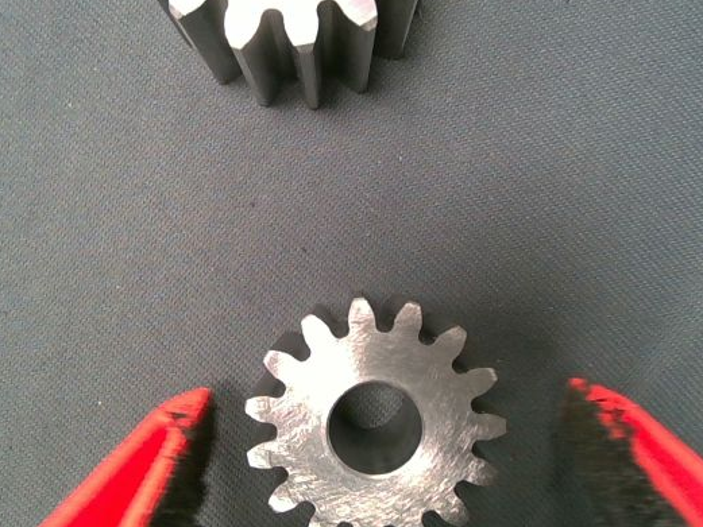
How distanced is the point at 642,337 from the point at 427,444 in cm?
5.1

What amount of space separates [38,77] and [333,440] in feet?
0.29

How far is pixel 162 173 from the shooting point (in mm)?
99

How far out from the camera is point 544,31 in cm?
10.0

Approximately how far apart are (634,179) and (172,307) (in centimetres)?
9.3

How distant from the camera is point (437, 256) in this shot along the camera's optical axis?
0.329 feet

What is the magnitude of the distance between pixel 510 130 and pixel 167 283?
0.07 meters

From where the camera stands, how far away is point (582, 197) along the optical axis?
10.0 cm

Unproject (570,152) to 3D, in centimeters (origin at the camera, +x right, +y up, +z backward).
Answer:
(4.2, 2.1, -10.0)

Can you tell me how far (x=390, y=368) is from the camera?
0.265ft

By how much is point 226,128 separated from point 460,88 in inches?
1.80

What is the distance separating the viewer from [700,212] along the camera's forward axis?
100 millimetres

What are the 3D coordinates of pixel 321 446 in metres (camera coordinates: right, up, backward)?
(-0.005, -0.029, -0.081)

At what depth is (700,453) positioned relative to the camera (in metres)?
0.10

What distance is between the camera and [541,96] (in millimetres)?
100

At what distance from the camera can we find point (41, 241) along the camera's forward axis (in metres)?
0.10

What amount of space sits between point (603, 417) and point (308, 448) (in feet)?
0.15

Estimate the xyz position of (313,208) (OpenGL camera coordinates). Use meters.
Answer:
(-0.007, 0.011, -0.100)
